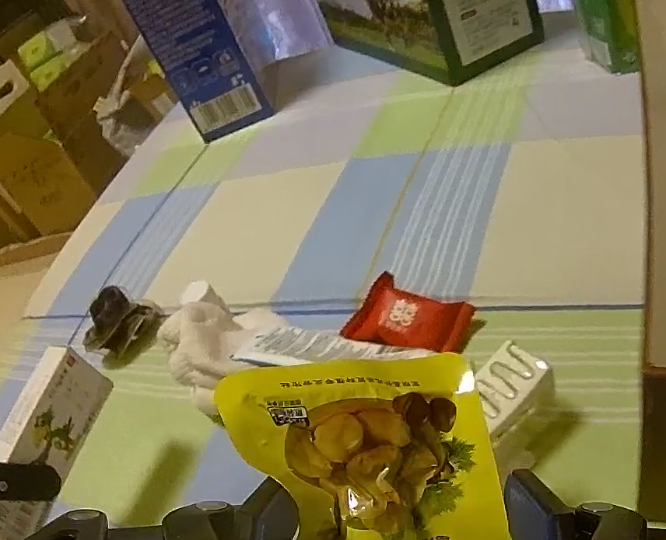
How far off is pixel (296, 517) from pixel (597, 460)?
Options: 7.2 inches | 4.0 inches
7.2 inches
Which lies at the greater depth: pixel (597, 460) or pixel (217, 201)?
Options: pixel (217, 201) | pixel (597, 460)
pixel (217, 201)
Say the depth of pixel (91, 26).
Options: 124.3 inches | 56.8 inches
56.8 inches
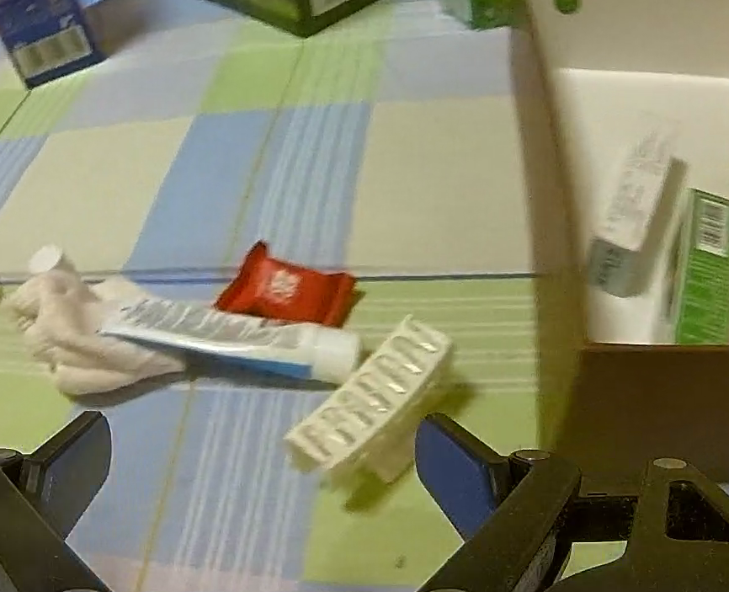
How far off is pixel (526, 429) from pixel (531, 459)?
Options: 8.5 inches | 5.5 inches | 12.9 inches | 3.6 inches
8.5 inches
Which lies at the greater depth: pixel (596, 509) or pixel (502, 346)?
Options: pixel (596, 509) | pixel (502, 346)
pixel (502, 346)
Say the depth of pixel (526, 429).
Options: 11.8 inches | 5.8 inches
11.8 inches
